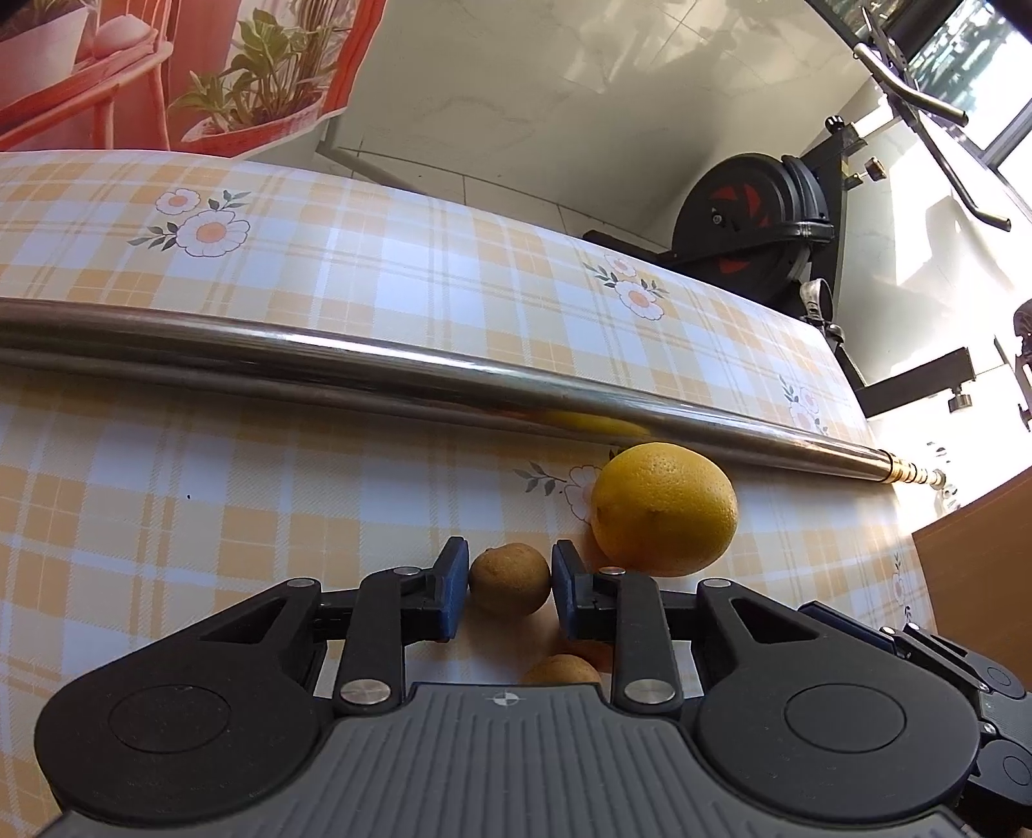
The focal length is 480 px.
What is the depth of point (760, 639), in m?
0.076
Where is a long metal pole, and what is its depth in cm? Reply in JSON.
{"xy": [141, 344], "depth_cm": 13.2}
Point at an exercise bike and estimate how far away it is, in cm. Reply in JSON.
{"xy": [758, 222], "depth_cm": 94.6}
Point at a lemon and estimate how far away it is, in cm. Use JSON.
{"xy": [664, 507], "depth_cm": 16.5}
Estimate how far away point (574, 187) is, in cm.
126.5
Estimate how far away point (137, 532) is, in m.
0.124
